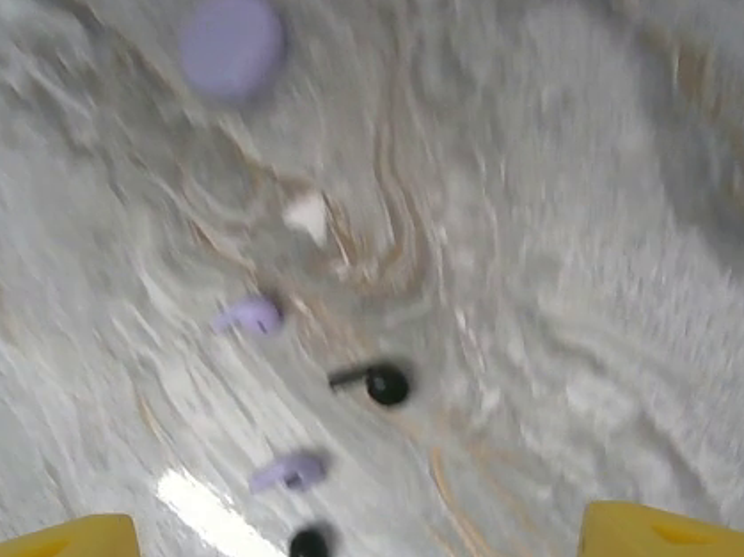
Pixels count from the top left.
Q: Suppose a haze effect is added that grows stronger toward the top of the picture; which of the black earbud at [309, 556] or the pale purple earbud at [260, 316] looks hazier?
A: The pale purple earbud
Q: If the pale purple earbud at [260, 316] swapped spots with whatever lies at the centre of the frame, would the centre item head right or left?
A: Left
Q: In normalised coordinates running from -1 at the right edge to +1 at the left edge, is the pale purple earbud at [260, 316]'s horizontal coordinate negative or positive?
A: Positive
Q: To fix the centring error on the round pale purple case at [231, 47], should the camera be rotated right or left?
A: Left
